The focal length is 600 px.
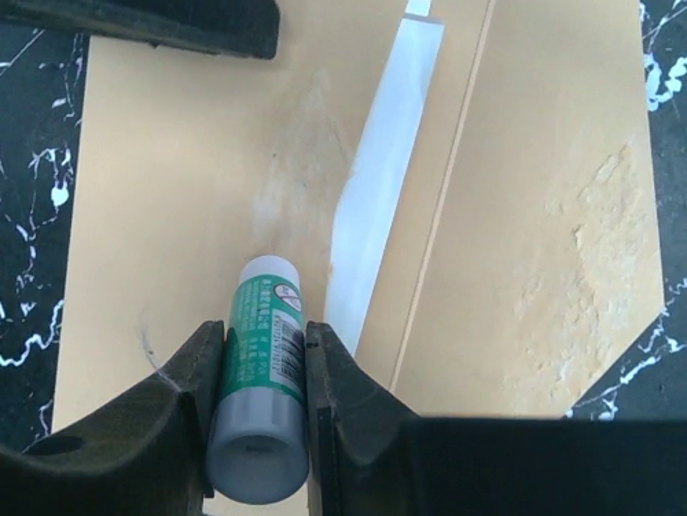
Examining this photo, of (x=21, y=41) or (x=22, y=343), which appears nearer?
(x=21, y=41)

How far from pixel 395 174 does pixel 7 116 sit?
12.2 centimetres

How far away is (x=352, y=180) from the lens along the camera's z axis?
171 millimetres

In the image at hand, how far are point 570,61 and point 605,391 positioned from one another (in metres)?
0.09

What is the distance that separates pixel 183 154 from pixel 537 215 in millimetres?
103

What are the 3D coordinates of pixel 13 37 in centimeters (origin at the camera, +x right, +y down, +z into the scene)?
(-10.1, -6.7, 17.3)

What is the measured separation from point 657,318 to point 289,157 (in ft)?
0.37

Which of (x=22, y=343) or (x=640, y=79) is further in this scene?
(x=22, y=343)

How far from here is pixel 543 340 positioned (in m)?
0.18

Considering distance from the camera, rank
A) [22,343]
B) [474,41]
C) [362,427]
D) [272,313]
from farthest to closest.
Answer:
1. [22,343]
2. [474,41]
3. [272,313]
4. [362,427]

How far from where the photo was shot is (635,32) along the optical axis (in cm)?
15.7

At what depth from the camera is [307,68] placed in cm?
16.5

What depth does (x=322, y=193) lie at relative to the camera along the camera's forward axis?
0.17 metres

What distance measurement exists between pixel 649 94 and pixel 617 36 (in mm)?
17

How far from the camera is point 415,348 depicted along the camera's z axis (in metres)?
0.18

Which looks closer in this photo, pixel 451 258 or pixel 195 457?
pixel 195 457

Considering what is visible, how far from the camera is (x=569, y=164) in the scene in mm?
166

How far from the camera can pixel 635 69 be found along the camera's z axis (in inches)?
6.27

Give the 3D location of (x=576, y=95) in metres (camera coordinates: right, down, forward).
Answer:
(0.061, -0.043, 0.162)

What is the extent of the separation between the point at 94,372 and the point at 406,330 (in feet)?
0.34

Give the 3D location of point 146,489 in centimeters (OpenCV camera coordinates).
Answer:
(-2.2, 2.6, 6.4)

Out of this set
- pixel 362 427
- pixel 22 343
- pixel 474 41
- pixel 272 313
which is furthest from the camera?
pixel 22 343

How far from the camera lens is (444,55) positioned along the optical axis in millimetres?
162
